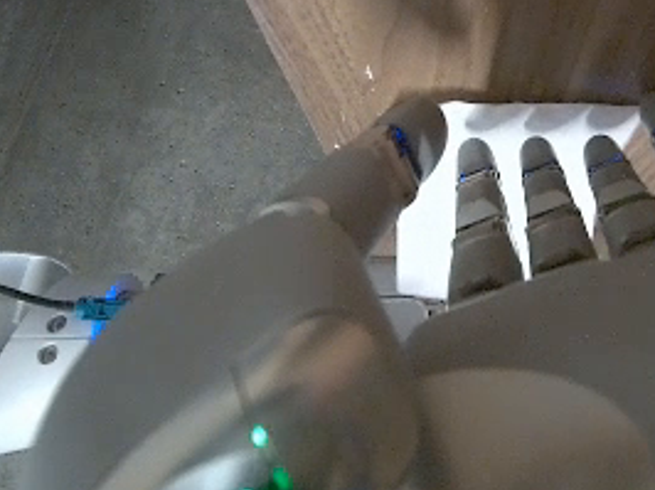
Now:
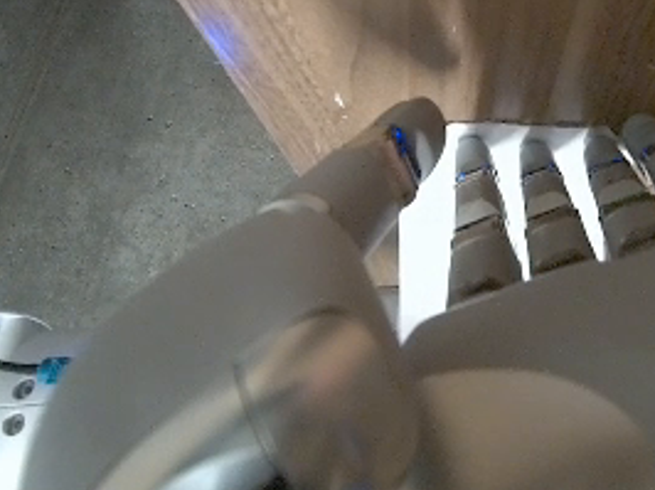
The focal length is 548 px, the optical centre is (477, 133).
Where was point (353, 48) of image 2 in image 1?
[389, 23]
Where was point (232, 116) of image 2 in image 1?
[243, 86]
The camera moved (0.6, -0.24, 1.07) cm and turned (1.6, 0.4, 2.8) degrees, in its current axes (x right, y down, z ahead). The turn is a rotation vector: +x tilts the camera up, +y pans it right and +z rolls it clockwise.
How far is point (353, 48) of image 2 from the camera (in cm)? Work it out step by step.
Match in image 1: (389, 23)
Lens distortion: small, but non-square pixels can throw off triangulation
Depth by eye ≈ 15.5 cm
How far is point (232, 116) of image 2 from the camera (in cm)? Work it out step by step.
Match in image 1: (243, 86)
Lens distortion: small
Corrected for the turn = (243, 86) rotated by (-1.6, -0.4, -2.8) degrees = (237, 113)
Disparity in x = 237 - 232 = 5 px, too small to triangulate
Depth by eye ≈ 104.3 cm
